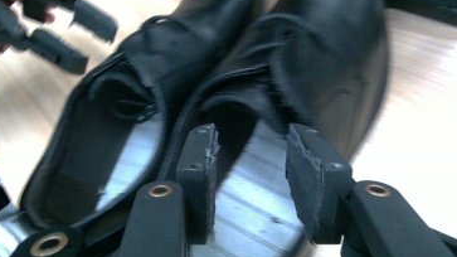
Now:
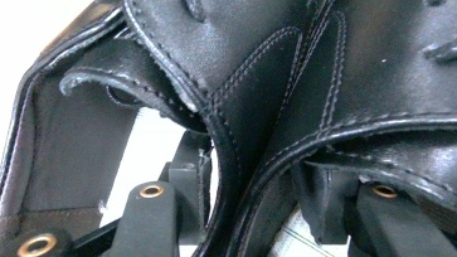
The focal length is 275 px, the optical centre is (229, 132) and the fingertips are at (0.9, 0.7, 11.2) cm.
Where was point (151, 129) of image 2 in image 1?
[138, 149]
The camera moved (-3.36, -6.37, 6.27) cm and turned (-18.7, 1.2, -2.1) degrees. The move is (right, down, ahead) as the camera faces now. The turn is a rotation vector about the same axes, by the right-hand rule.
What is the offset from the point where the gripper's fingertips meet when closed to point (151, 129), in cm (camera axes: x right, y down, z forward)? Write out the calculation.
In image 1: (138, 149)
Lens distortion: small
With the camera's turn undone = (138, 149) rotated by (18.7, -1.2, 2.1) degrees = (129, 54)
Shift in y = 54 - 129 = -75 px
Pixels from centre = 54 - 132 = -78 px
Depth = (focal length * move down - pixels from centre * move ahead) / shift = (275 * (-6.37) - (-78) * 6.27) / (-75) = (-1751.75 - (-489.06)) / (-75) = -1262.69 / (-75) = 16.8 cm
Right of the camera = (x - centre x) * depth / focal length = (151 - 229) * 16.8 / 275 = -4.8 cm
Down from the camera = (y - centre y) * depth / focal length = (129 - 132) * 16.8 / 275 = -0.2 cm
Offset = (right, down, depth) - fingertips = (-4.8, -0.2, 16.8) - (0.9, 0.7, 11.2) = (-5.7, -0.9, 5.6) cm
If I closed now, would that point be between the fingertips? no
